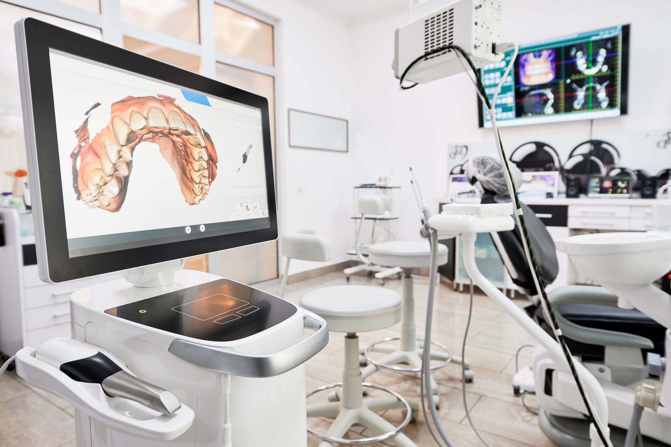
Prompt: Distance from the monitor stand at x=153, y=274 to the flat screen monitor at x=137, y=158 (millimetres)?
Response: 253 mm

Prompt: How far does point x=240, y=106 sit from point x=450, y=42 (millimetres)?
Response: 519 mm

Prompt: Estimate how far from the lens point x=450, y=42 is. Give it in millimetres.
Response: 1238 mm

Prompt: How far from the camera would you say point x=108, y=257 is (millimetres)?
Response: 914 mm

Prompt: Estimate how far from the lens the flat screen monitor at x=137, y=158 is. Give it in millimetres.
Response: 974 mm

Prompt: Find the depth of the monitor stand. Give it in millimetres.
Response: 1083 mm

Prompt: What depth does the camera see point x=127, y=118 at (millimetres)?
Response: 963 mm

